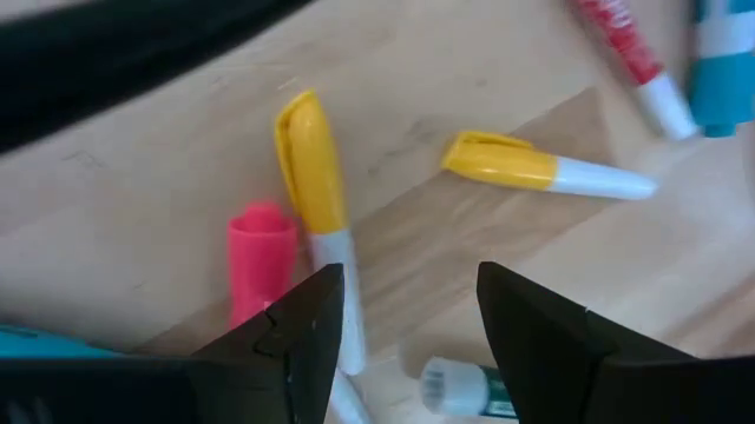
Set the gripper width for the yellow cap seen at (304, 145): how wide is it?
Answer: 16 millimeters
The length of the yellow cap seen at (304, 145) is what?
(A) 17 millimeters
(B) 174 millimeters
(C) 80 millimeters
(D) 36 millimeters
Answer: (D) 36 millimeters
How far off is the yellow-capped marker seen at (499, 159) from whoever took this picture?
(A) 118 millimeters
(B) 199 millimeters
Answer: (A) 118 millimeters
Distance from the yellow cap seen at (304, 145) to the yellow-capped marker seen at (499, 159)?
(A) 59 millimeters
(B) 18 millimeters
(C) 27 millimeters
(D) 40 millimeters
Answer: (A) 59 millimeters
